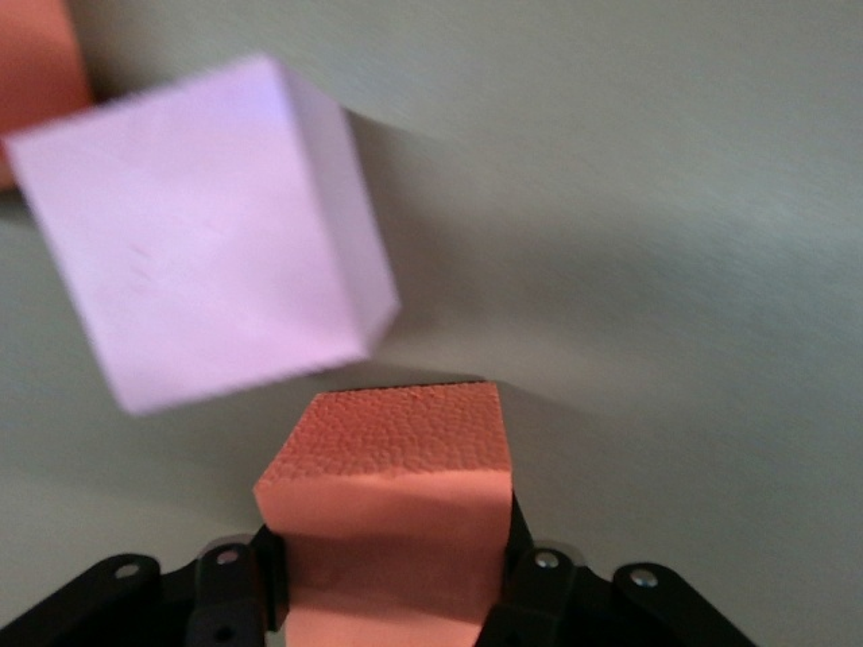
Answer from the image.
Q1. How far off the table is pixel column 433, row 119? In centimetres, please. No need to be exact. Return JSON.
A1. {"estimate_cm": 0}

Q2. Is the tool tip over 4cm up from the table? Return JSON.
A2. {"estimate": false}

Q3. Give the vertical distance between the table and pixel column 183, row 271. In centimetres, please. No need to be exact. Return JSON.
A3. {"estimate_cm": 6}

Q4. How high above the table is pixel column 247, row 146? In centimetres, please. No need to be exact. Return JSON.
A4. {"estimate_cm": 6}

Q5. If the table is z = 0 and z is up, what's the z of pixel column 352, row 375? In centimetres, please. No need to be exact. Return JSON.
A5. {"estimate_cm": 0}

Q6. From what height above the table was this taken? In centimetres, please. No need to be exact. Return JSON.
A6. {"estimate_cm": 17}

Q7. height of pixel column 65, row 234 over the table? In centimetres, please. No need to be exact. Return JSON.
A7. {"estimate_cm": 6}

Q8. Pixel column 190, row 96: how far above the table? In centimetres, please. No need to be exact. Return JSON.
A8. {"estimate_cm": 6}

